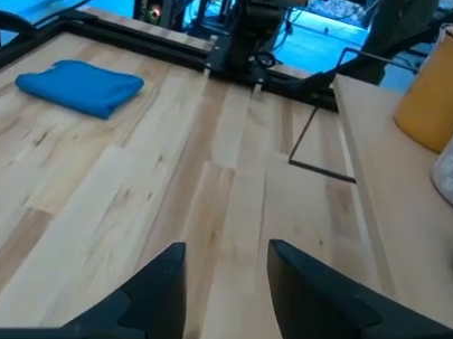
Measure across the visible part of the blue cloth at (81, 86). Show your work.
Real size: about 14.9 cm
Opposite edges: (32, 73), (127, 99)
Size in pixels = sqrt((127 - 32)^2 + (99 - 73)^2) = 98 px
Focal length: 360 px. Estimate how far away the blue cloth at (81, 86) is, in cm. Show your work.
Depth = focal length * real size / size in pixels = 360 * 14.9 / 98 = 54.7 cm
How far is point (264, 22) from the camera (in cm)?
65.6
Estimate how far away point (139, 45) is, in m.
0.741
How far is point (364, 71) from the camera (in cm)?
68.8
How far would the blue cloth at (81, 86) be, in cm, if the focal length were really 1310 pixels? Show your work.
Depth = focal length * real size / size in pixels = 1310 * 14.9 / 98 = 199.2 cm
